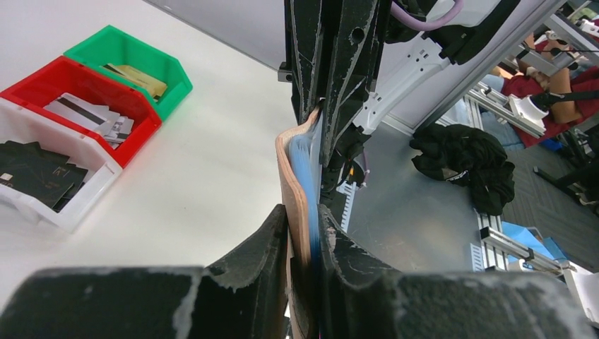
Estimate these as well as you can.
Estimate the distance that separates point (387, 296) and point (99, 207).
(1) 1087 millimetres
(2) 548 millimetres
(2) 548 millimetres

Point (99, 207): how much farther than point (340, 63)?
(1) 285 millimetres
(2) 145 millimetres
(1) 285 millimetres

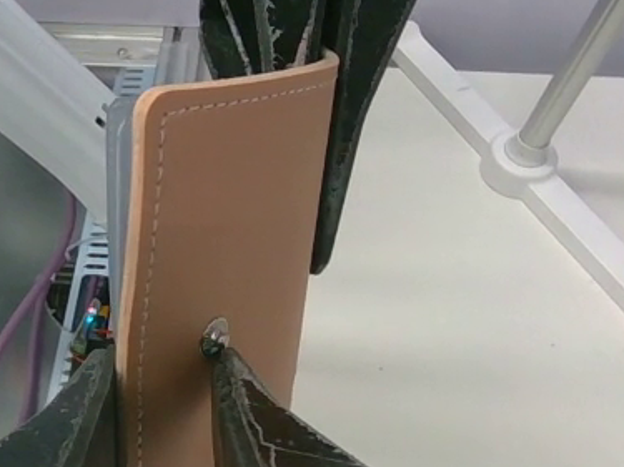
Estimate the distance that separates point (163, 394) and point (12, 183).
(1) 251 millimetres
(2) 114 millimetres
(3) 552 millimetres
(3) 552 millimetres

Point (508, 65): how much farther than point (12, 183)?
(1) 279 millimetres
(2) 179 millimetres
(2) 179 millimetres

